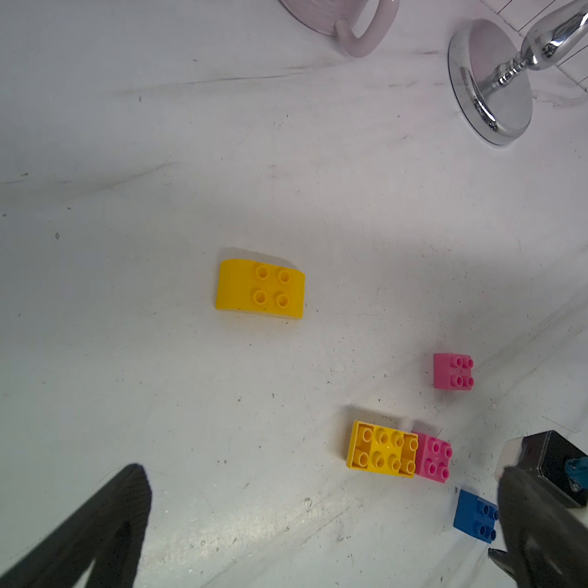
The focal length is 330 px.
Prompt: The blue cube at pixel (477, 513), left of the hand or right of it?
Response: right

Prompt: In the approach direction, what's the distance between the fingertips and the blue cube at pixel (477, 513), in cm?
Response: 12.5

